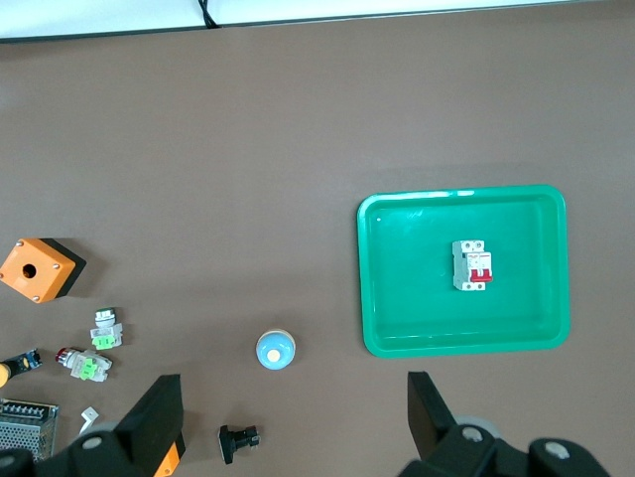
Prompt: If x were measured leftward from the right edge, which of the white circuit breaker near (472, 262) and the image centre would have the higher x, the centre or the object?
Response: the centre

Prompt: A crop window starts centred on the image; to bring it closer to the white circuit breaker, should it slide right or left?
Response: right

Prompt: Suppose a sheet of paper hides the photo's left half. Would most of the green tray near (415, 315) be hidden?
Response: no

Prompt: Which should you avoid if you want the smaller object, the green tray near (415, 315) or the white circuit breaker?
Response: the green tray

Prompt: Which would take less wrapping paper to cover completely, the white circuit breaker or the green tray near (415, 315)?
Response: the white circuit breaker

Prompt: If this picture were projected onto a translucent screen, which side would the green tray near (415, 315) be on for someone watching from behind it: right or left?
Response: left

